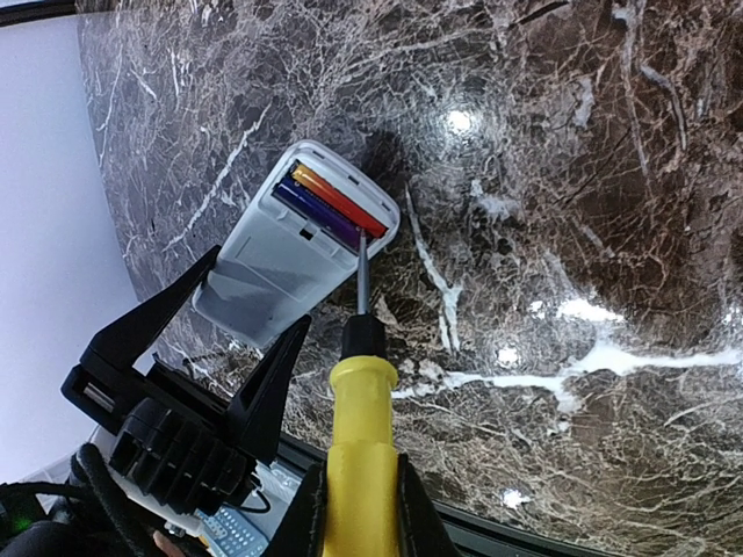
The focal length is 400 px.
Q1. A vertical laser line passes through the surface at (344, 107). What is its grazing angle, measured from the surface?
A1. 90°

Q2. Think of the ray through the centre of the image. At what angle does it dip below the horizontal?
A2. 42°

